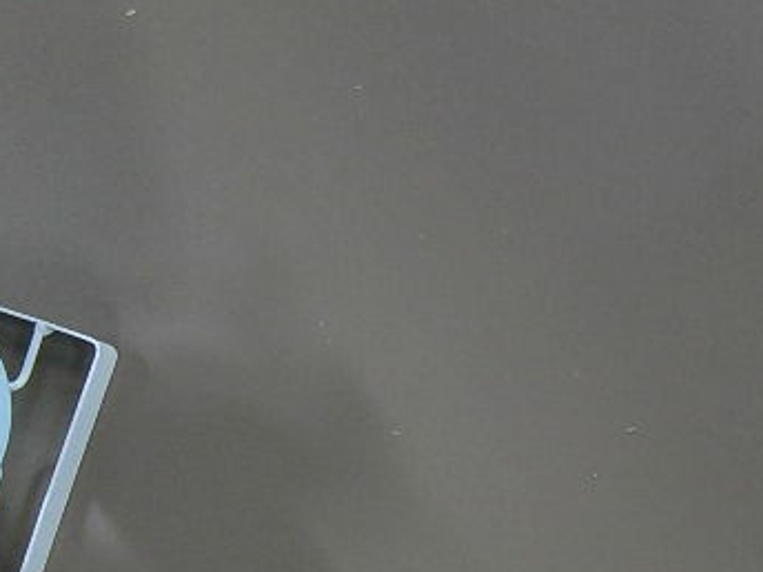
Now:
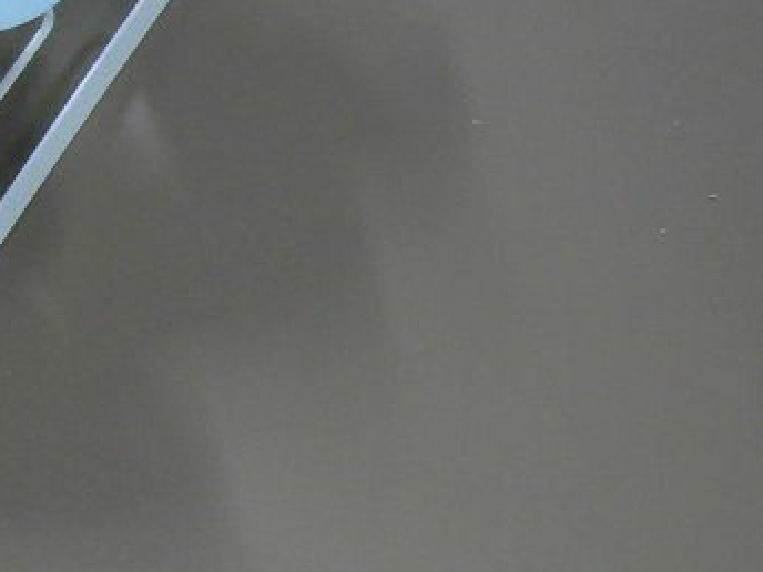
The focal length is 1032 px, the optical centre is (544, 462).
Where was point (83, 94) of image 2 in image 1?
[43, 523]
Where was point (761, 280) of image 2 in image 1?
[702, 491]
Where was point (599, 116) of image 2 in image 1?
[505, 391]
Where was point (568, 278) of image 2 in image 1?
[523, 546]
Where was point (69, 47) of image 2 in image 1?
[22, 483]
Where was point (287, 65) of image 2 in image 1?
[214, 437]
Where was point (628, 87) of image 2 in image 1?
[523, 357]
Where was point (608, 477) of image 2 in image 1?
out of view
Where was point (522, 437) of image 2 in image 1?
out of view
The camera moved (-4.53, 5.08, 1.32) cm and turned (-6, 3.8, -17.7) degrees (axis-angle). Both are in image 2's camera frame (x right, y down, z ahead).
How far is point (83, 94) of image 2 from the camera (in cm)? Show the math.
Match in image 1: (43, 523)
Lens distortion: small
With the camera's turn undone = (43, 523) rotated by (6, -3.8, 17.7) degrees = (-25, 244)
Parallax in y = 244 - 94 = 150 px
Pixels from centre = 244 - 462 = -218 px
Depth = (focal length * move down - pixels from centre * move ahead) / parallax = (1032 * 5.08 - (-218) * 1.32) / 150 = (5242.56 - (-287.76)) / 150 = 5530.32 / 150 = 36.9 cm
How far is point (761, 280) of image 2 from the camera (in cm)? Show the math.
Match in image 1: (702, 491)
Lens distortion: small
With the camera's turn undone = (702, 491) rotated by (6, -3.8, 17.7) degrees = (634, 421)
Parallax in y = 421 - 280 = 141 px
Pixels from centre = 421 - 462 = -41 px
Depth = (focal length * move down - pixels from centre * move ahead) / parallax = (1032 * 5.08 - (-41) * 1.32) / 141 = (5242.56 - (-54.12)) / 141 = 5296.68 / 141 = 37.6 cm
